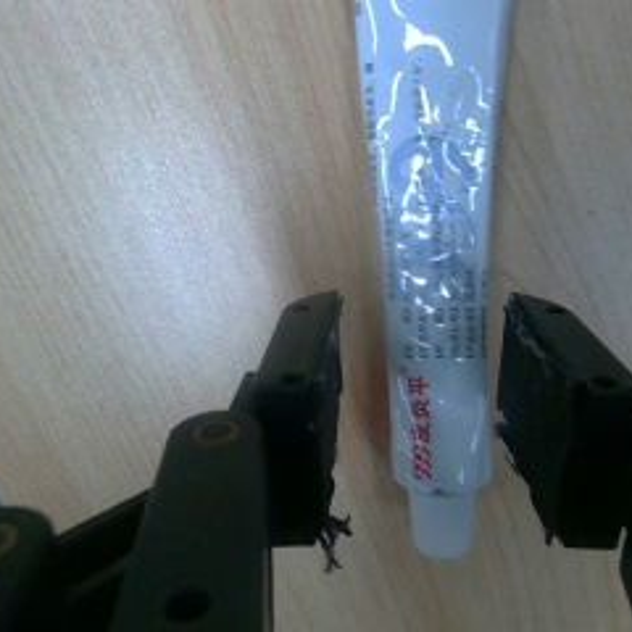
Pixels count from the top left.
For the tube to come early in a sideways sweep across the picture, which side should the sweep start on, right or left?
right

Which thirds line would the tube have to cross the centre of the frame to reach: right or left?
left

Would the horizontal pixel coordinate of the centre be larger than that of the white cap at (x=441, y=512)?
no

If this photo were turned upside down, which would then appear lower in it: the white cap at (x=441, y=512) or the tube?
the tube

